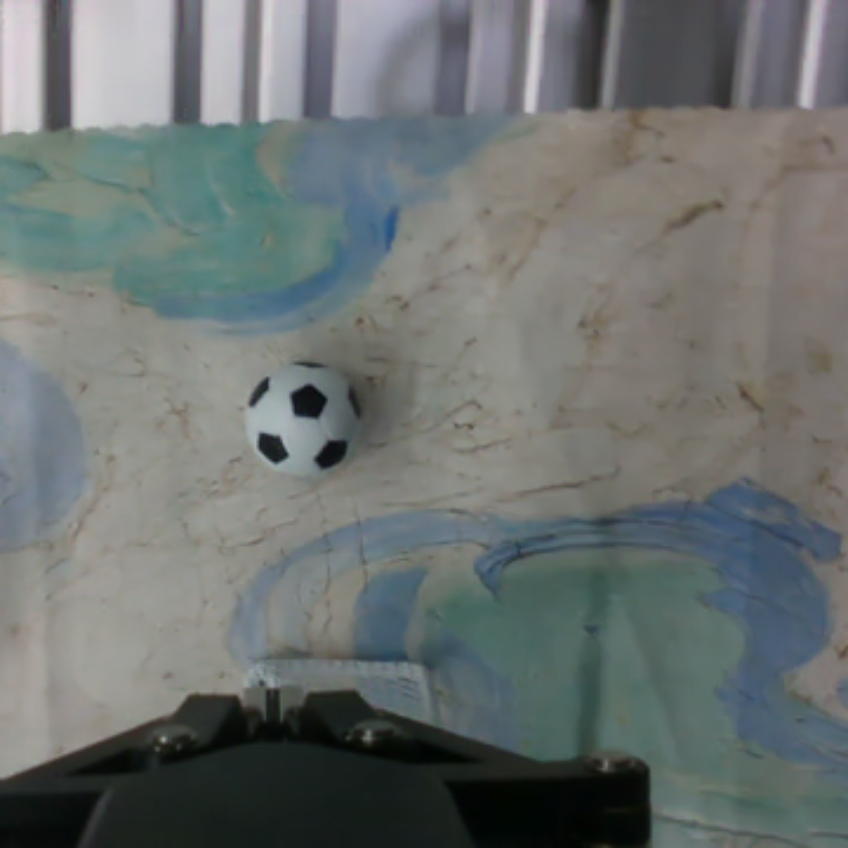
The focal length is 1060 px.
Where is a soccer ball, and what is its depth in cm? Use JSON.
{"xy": [302, 415], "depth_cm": 30.0}
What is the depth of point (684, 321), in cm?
32.1
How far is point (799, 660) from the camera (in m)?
0.338
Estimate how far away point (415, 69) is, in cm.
31.5
